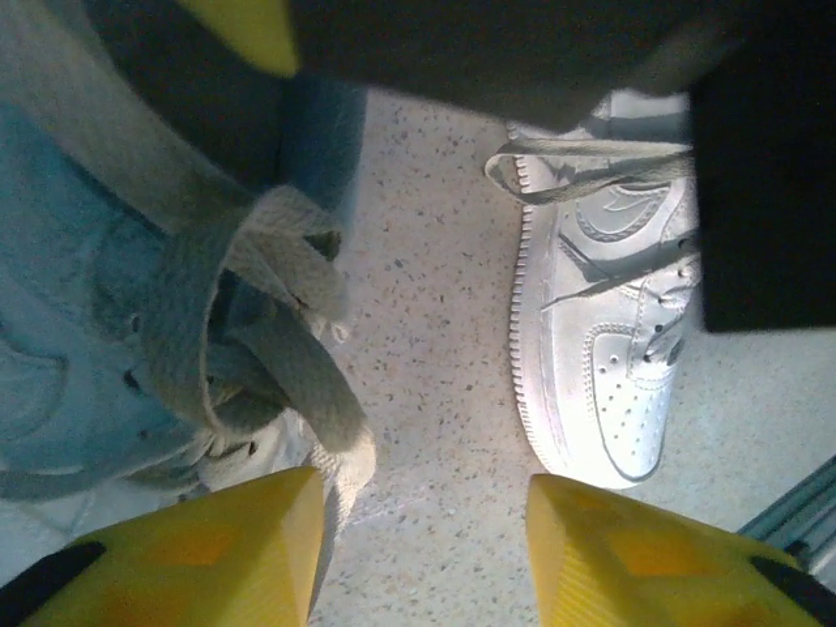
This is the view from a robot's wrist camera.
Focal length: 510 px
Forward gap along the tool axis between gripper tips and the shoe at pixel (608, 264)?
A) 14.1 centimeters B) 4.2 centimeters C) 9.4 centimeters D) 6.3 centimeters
A
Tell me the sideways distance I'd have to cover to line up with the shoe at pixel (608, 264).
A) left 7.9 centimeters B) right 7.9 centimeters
B
